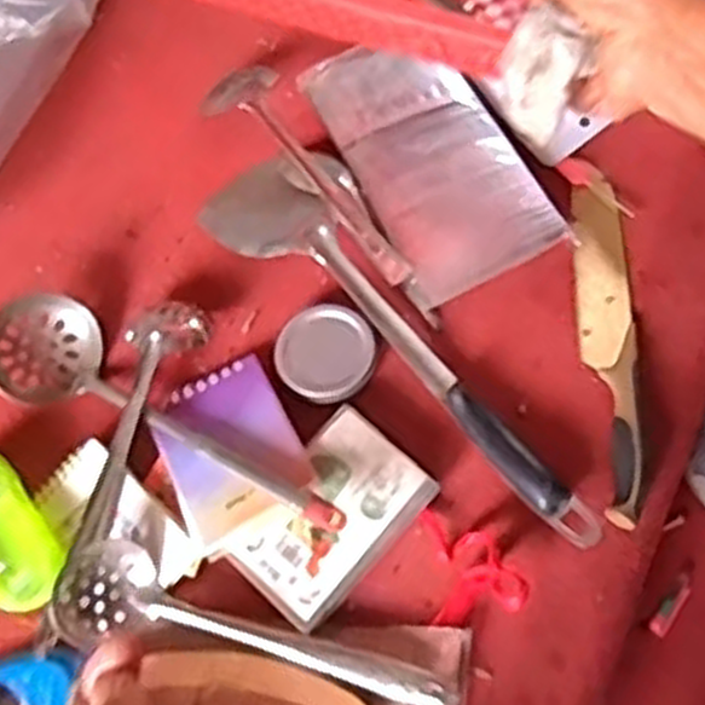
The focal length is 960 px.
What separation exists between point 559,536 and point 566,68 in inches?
11.22

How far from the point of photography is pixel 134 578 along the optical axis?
570 mm

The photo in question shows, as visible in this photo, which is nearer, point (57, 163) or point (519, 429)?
point (519, 429)

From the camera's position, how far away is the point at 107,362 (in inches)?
25.38

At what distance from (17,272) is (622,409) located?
0.412 m

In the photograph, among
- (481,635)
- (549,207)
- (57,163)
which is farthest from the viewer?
(57,163)

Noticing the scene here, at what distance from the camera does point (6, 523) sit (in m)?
0.588

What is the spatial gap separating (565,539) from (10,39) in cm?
51.0

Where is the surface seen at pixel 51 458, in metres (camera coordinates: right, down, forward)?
(-0.178, 0.061, 0.613)

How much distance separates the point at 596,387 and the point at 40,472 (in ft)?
1.121

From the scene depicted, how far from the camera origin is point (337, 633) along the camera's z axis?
560 mm

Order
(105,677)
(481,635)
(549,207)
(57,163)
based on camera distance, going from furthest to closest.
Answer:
(57,163) > (549,207) > (481,635) > (105,677)

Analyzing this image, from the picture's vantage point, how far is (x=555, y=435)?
60.0cm

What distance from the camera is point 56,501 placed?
0.603m

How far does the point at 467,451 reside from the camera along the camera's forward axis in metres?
0.601

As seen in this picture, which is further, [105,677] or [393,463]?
[393,463]

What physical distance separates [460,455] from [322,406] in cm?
9.0

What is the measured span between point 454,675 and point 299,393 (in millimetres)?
186

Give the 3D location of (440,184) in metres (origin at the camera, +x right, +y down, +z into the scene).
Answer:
(0.061, -0.116, 0.658)

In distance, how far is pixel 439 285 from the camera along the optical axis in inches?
24.92

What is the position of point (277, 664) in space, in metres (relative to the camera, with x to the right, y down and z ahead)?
(-0.038, 0.165, 0.548)

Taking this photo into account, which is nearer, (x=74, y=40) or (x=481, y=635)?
(x=481, y=635)

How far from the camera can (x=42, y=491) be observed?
1.988 feet
